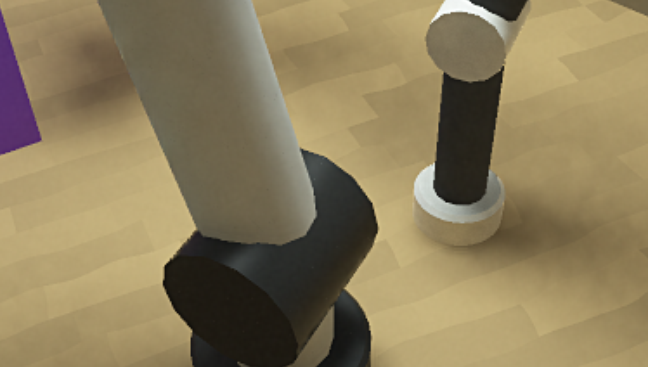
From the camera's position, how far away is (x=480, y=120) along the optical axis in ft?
2.24

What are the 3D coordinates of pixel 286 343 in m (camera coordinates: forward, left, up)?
(0.550, 0.022, -0.096)

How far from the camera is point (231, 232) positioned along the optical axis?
1.760 ft

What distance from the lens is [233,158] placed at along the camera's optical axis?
0.51 metres

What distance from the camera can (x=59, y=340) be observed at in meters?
0.70

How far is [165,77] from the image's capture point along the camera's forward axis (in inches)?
18.65

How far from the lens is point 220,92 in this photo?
48.1 cm

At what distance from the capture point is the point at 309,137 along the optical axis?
85.8cm

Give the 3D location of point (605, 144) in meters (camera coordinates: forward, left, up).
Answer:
(0.842, -0.252, 0.035)

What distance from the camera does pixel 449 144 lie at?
0.70m

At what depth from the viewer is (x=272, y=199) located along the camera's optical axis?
20.81 inches

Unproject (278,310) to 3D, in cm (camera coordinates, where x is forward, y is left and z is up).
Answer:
(53.1, 2.7, -7.3)
